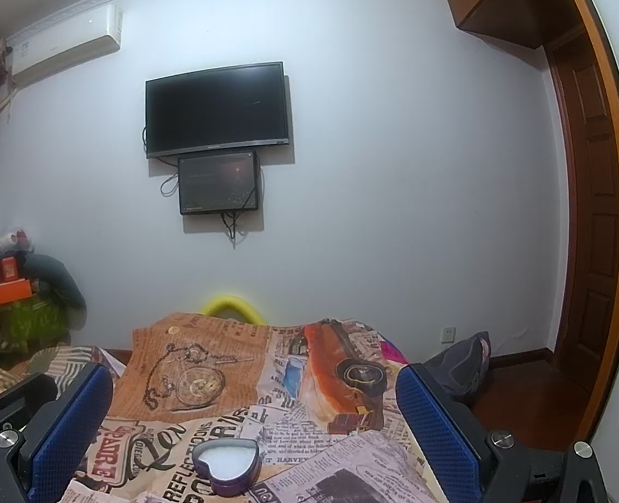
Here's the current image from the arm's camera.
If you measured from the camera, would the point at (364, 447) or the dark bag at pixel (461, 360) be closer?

The point at (364, 447).

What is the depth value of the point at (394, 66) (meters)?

1.59 meters.

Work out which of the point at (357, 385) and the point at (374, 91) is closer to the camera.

The point at (357, 385).

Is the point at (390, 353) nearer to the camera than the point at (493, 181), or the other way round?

The point at (390, 353).

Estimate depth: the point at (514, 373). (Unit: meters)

1.73 meters.

